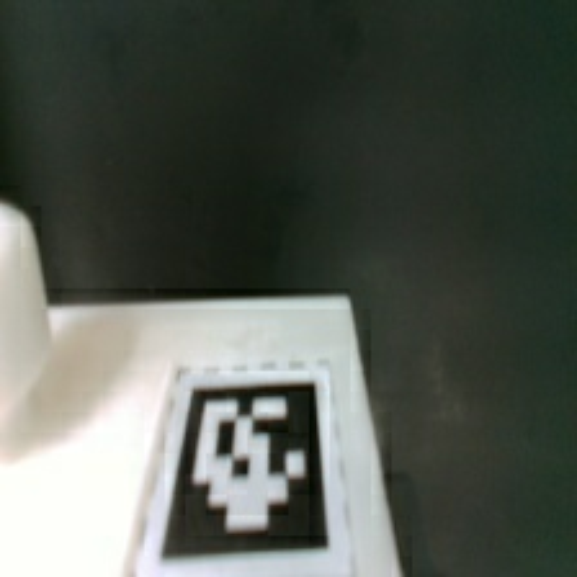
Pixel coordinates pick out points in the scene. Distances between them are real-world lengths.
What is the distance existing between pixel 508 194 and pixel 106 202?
0.126 m

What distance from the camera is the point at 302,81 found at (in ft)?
0.391

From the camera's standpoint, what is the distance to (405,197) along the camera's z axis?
0.418 ft

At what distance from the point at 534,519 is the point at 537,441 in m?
0.021

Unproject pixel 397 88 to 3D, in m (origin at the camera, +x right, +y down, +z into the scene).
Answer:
(0.031, -0.032, 0.120)

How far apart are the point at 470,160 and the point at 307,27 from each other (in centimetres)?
5.4

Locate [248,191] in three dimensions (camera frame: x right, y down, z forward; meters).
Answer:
(-0.014, -0.016, 0.127)

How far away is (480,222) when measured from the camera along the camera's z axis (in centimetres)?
13.0

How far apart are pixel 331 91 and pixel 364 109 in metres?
0.011

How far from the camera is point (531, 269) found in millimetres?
133

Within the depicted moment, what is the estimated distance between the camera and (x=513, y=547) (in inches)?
6.37

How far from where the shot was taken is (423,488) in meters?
0.155

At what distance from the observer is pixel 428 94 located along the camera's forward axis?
12.0 centimetres

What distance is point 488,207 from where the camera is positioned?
128 mm

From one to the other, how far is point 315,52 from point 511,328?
84 mm

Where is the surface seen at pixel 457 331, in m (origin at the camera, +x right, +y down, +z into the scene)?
(0.056, 0.009, 0.139)

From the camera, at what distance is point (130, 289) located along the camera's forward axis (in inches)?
5.35

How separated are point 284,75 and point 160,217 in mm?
47
